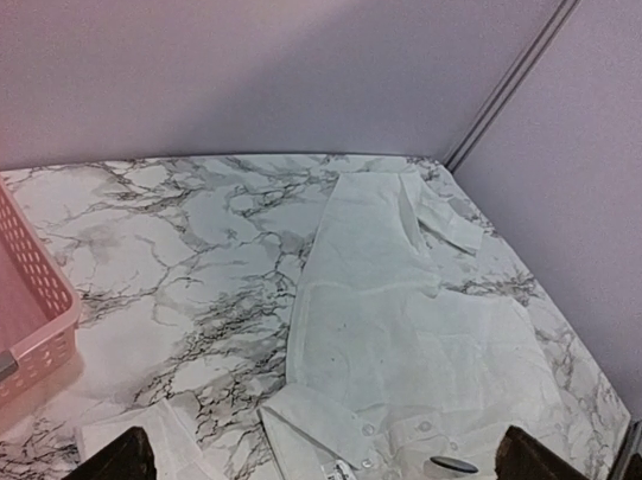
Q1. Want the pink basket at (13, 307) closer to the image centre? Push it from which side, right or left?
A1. Left

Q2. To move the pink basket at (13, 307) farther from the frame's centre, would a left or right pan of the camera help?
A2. Right

